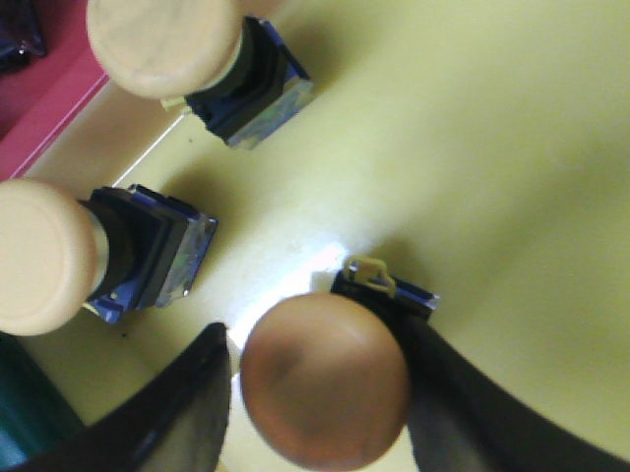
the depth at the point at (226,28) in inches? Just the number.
4.4

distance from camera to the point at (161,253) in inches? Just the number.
6.2

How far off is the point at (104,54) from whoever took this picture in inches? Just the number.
4.7

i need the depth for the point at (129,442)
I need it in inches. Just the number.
2.7

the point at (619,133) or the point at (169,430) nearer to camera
point at (169,430)

